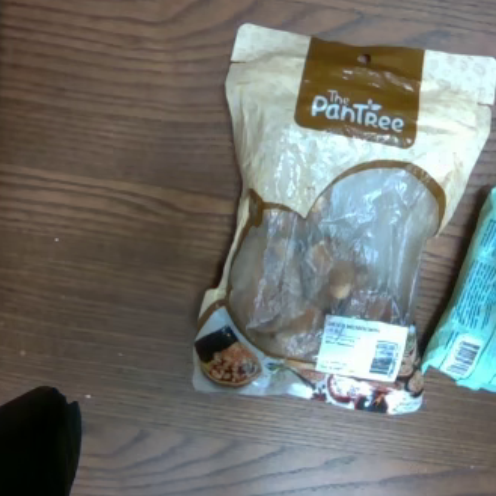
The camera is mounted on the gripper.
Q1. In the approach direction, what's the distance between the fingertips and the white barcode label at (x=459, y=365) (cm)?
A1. approx. 17.1 cm

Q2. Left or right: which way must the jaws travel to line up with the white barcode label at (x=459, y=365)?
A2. right

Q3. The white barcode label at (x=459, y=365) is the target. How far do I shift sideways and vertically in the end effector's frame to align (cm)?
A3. right 9.3 cm, down 13.0 cm

